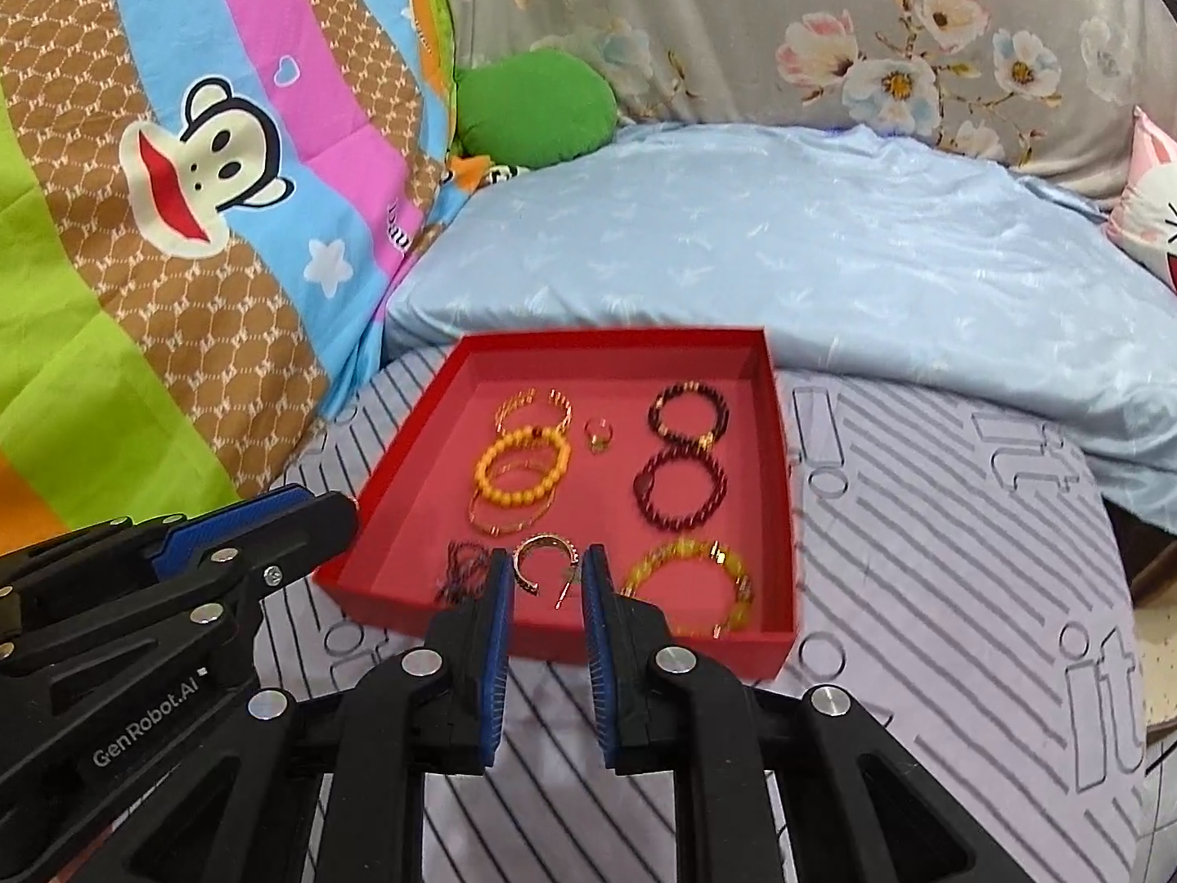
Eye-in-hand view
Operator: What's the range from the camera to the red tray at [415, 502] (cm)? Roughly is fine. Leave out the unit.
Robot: 34
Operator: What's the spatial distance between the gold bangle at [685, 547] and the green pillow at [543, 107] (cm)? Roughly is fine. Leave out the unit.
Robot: 91
